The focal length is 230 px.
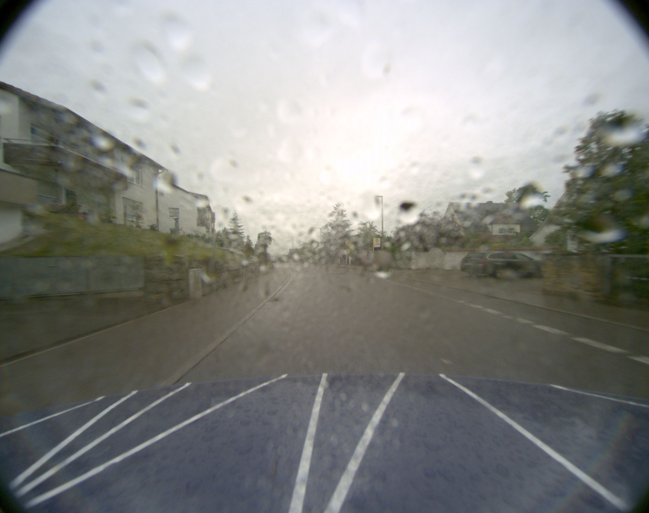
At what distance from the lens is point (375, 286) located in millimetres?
12009

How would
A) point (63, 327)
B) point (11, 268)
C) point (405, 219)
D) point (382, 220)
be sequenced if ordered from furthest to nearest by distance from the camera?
point (382, 220)
point (405, 219)
point (11, 268)
point (63, 327)

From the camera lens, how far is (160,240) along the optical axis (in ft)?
42.8

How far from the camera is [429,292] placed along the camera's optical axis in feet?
31.3

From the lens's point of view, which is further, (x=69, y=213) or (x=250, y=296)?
(x=69, y=213)

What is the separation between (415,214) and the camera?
19.7 m

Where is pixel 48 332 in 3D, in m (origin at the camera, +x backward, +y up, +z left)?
(-4.55, -1.45, 5.55)

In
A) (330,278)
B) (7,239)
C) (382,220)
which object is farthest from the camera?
(382,220)

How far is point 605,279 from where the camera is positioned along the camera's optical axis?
6.20 metres

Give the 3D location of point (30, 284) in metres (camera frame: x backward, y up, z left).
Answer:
(-5.91, -0.66, 7.66)

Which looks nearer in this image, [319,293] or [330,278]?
[319,293]

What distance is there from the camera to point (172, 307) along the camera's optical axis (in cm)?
728

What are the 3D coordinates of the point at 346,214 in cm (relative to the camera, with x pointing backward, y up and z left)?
(-5519, 1086, -503)

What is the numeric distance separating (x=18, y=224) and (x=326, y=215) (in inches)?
1960

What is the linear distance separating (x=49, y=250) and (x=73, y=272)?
176 cm

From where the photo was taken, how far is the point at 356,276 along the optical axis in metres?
17.9

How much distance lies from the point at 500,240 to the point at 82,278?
39.7 meters

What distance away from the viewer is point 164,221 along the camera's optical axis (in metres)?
30.0

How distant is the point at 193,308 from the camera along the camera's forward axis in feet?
23.6

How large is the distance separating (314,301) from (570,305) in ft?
25.0

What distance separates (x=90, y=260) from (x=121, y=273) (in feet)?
3.67

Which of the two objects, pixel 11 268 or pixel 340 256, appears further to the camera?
pixel 340 256

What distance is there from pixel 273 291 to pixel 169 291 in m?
4.45
